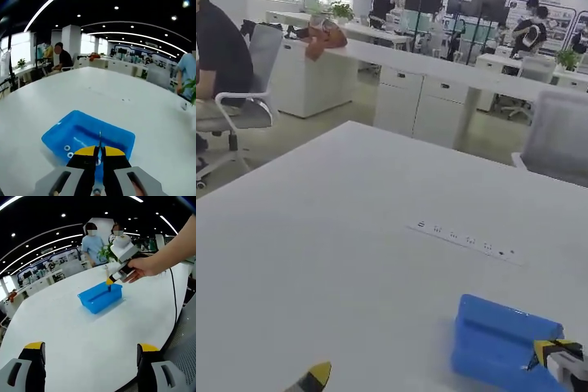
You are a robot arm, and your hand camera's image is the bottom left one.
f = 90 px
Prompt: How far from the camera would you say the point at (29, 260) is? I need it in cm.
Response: 385.2 cm.

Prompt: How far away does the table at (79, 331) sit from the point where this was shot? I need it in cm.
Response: 25.8 cm.

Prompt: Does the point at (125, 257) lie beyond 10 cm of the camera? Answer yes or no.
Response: Yes.

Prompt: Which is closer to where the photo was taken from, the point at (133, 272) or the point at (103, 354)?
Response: The point at (103, 354).

